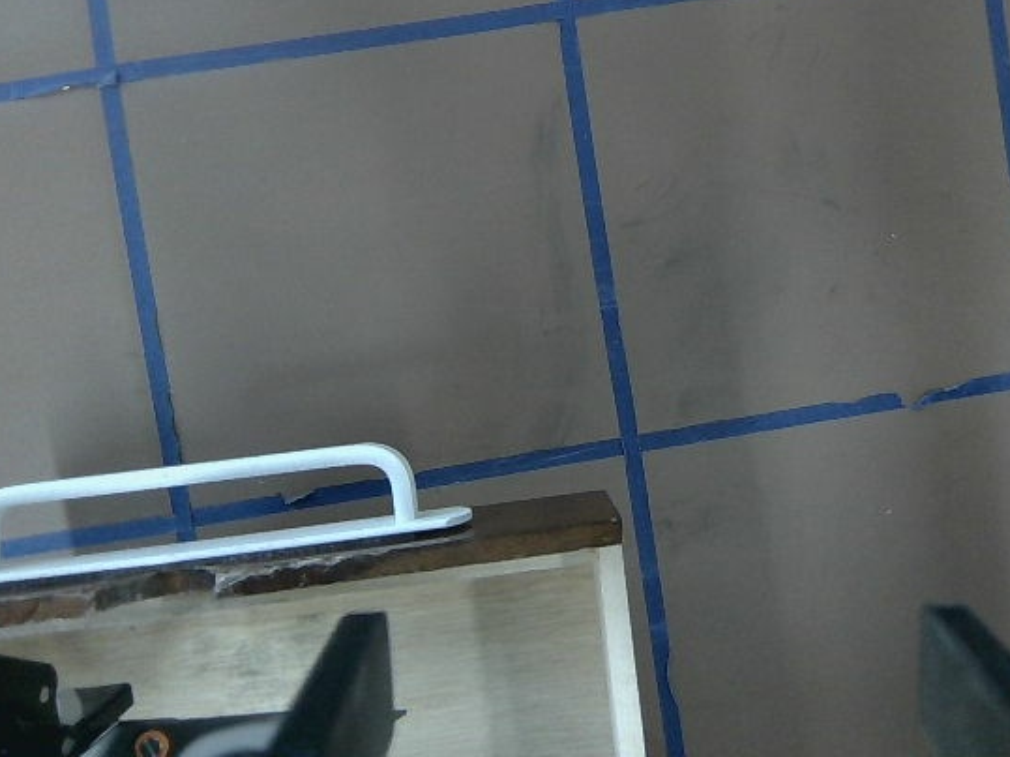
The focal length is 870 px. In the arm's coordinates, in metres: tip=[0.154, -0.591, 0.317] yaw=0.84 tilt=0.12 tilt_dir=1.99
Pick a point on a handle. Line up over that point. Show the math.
Handle: at (385, 458)
Going straight down, the gripper lands at: (579, 423)
Offset right in the image ≈ -0.080 m
Offset up in the image ≈ 0.006 m (measured parallel to the ground, though from here the point appears below the landing spot)
Image right, in the arm's axes = (cos(yaw), sin(yaw)) = (cos(0.84), sin(0.84)) = (0.667, 0.745)
Image up, in the arm's axes = (-sin(yaw), cos(yaw)) = (-0.745, 0.667)
Move = offset right · image right + offset up · image up = -0.080 · (0.667, 0.745) + 0.006 · (-0.745, 0.667) = (-0.058, -0.056) m
New position = tip + move = (0.154, -0.591) + (-0.058, -0.056) = (0.096, -0.647) m
Distance to move = √((-0.058)² + (-0.056)²) = 0.081 m
Lined up before moving (within 0.02 m)? 0.081 ≥ 0.02, so no
